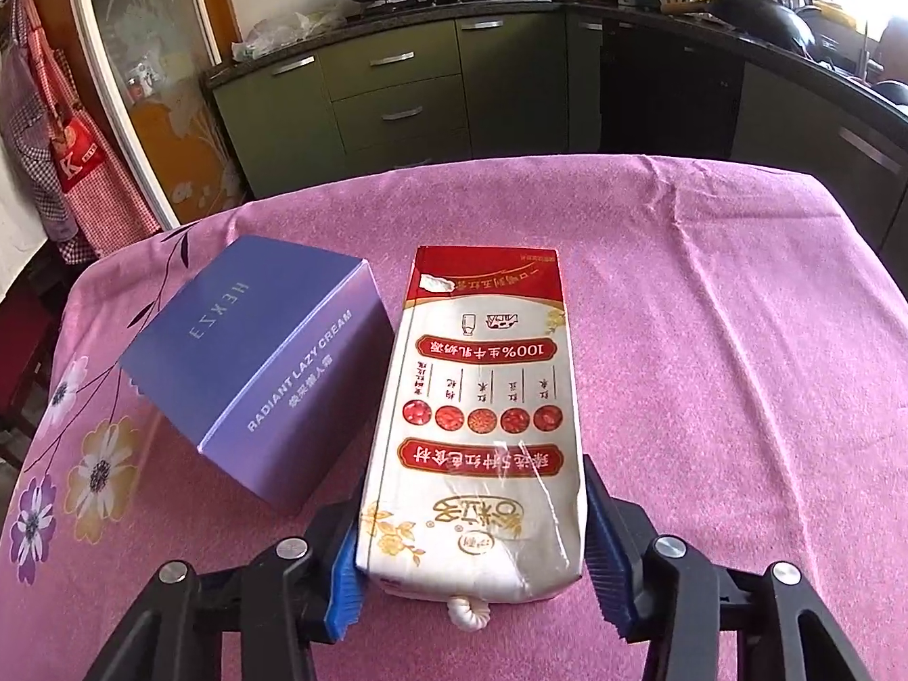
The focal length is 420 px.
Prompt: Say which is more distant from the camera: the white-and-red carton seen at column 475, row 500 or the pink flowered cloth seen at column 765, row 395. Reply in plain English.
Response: Between the pink flowered cloth seen at column 765, row 395 and the white-and-red carton seen at column 475, row 500, the one that lies farther from the camera is the pink flowered cloth.

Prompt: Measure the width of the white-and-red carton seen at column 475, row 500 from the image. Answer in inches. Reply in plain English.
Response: The white-and-red carton seen at column 475, row 500 is approximately 2.0 in in width.

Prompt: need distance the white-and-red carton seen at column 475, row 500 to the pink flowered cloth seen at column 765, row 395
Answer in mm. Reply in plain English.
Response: Measured in 3D, the distance from the white-and-red carton seen at column 475, row 500 to the pink flowered cloth seen at column 765, row 395 is 125 mm.

